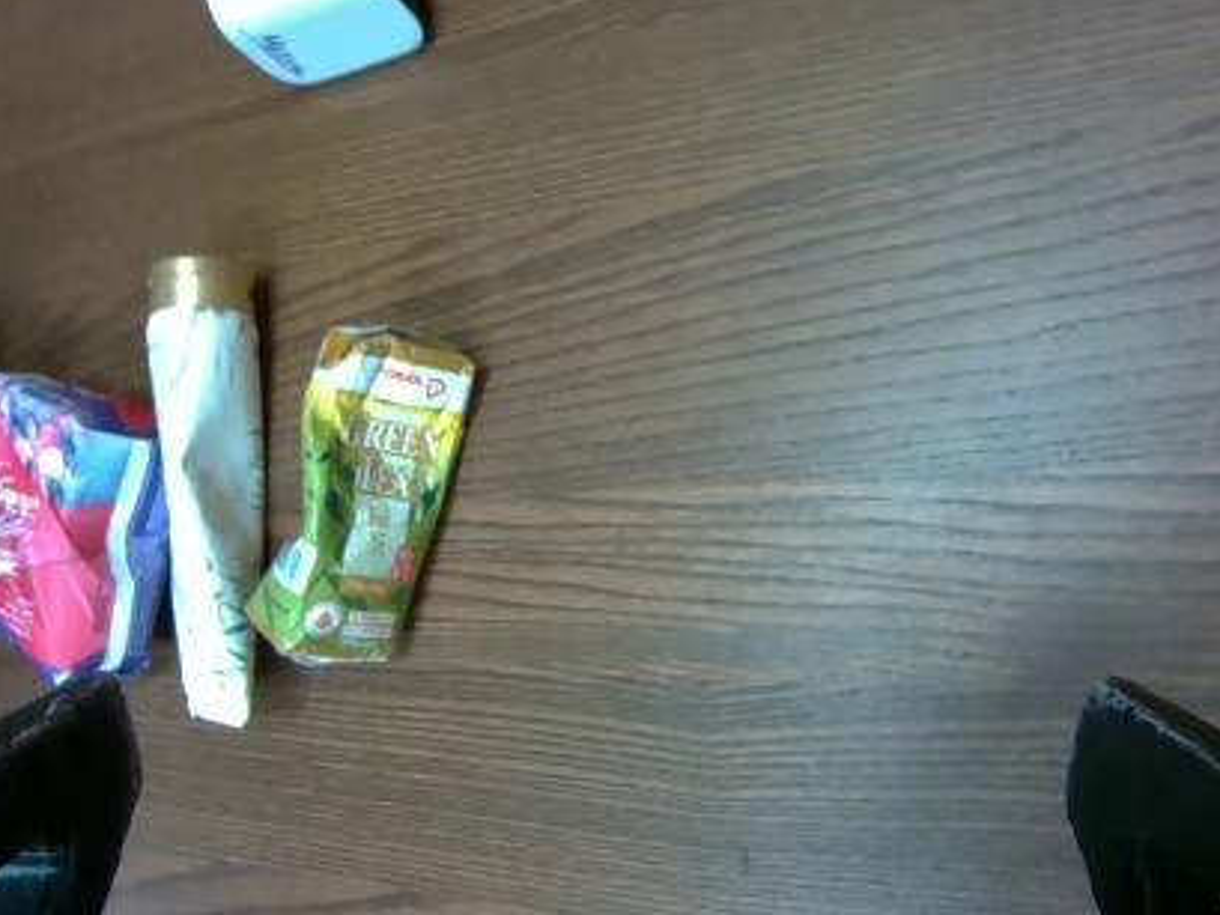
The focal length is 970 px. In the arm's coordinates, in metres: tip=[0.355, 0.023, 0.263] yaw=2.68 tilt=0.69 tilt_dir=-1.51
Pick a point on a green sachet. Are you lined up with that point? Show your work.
Green sachet: at (368, 529)
Where the gripper would land if it went straight down: (894, 581)
Error right in the picture: about -0.199 m
Error up in the picture: about 0.017 m
Picture right, in the arm's axes = (cos(yaw), sin(yaw)) = (cos(2.68), sin(2.68)) = (-0.895, 0.445)
Picture up, in the arm's axes = (-sin(yaw), cos(yaw)) = (-0.445, -0.895)
Move = error right * picture right + error up * picture up = -0.199 * (-0.895, 0.445) + 0.017 * (-0.445, -0.895) = (0.171, -0.104) m
New position = tip + move = (0.355, 0.023) + (0.171, -0.104) = (0.526, -0.081) m
Distance to move = sqrt(0.171^2 + (-0.104)^2) = 0.200 m
Lined up (within 0.02 m)? 0.200 >= 0.02, so no
